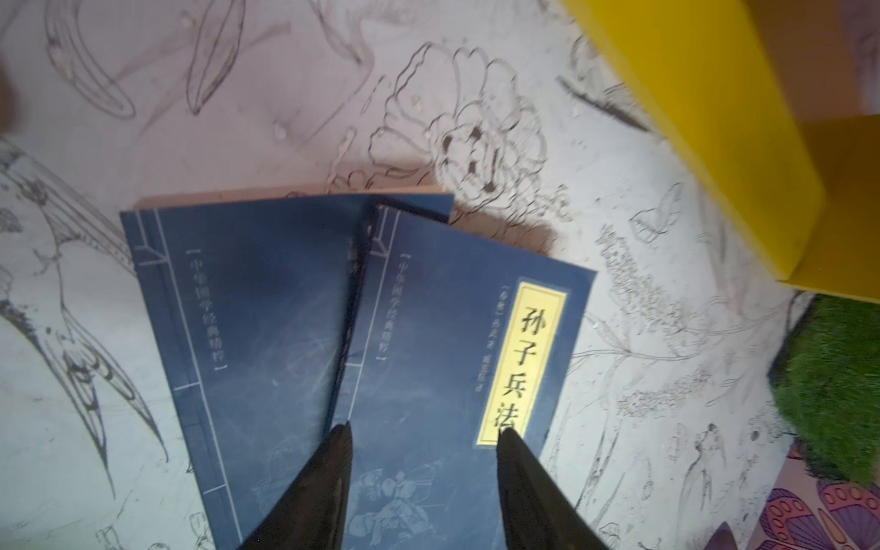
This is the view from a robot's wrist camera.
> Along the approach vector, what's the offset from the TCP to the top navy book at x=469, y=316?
0.068 metres.
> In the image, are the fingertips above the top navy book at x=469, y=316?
No.
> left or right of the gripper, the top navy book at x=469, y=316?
Right.
